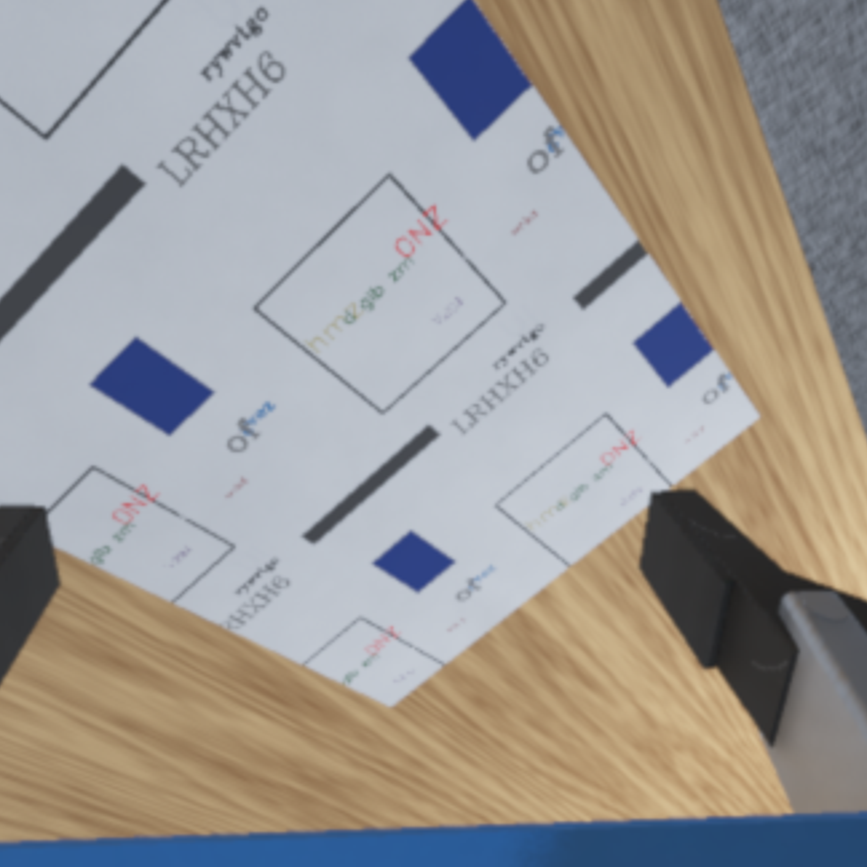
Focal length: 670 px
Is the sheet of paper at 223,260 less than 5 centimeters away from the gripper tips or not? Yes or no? no
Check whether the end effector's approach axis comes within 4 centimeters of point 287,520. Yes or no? no
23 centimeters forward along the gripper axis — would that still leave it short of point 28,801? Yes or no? no
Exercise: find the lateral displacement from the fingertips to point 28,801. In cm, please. About 13.9 centimeters left.
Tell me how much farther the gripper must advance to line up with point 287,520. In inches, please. Point 287,520 is 4.6 inches ahead.
